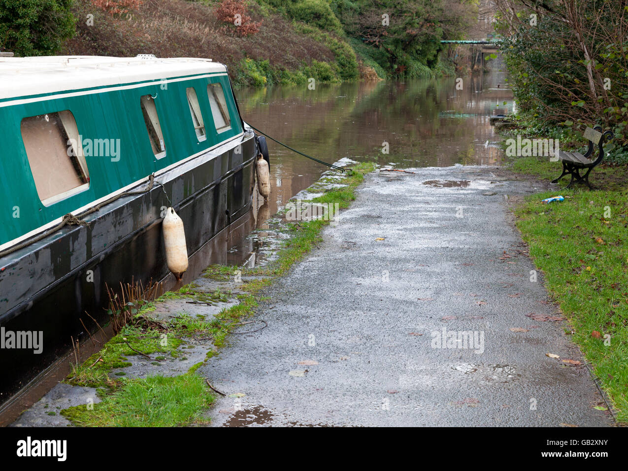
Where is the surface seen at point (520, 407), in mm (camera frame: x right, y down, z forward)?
(1266, 1054, 4179)

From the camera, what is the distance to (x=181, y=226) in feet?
22.4

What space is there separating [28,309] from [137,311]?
1268mm

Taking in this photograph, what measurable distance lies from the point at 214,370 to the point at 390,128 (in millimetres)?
18962

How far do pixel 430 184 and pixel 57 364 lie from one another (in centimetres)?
869

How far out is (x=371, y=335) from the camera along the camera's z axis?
17.7 feet

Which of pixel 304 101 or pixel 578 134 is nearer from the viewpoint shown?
pixel 578 134

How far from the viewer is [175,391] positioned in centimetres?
419

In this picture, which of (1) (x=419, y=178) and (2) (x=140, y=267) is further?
(1) (x=419, y=178)

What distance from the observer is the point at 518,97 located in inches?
760

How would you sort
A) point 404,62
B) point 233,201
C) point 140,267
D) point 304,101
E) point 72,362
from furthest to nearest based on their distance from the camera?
point 404,62, point 304,101, point 233,201, point 140,267, point 72,362

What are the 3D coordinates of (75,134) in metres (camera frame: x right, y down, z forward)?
(-1.99, -0.84, 5.68)

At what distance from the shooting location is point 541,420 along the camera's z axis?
159 inches

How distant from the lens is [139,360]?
479 cm

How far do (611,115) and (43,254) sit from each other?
1074cm

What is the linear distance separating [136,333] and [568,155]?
849cm

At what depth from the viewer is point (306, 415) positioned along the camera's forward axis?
13.3 feet

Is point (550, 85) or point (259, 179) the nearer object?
point (259, 179)

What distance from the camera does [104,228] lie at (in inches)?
220

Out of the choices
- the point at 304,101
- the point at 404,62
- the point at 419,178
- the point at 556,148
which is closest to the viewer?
the point at 419,178

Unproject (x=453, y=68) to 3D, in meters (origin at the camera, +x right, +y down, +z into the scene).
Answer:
(15.45, -18.42, 75.41)

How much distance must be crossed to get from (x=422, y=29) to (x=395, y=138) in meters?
45.9

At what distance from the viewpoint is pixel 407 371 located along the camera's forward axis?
4713 mm
